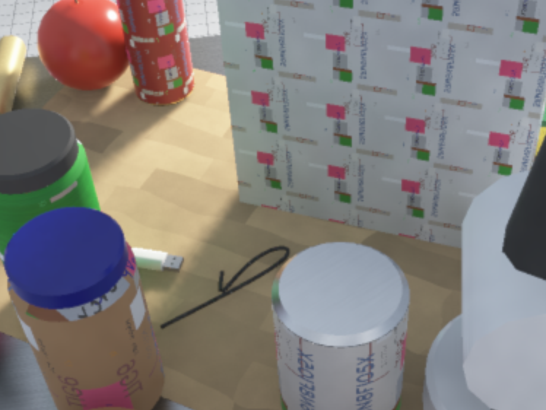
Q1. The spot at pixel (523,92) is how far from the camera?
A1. ~21.1 inches

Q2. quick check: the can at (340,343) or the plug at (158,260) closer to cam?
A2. the can

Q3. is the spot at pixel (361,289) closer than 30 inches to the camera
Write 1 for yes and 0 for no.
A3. 1

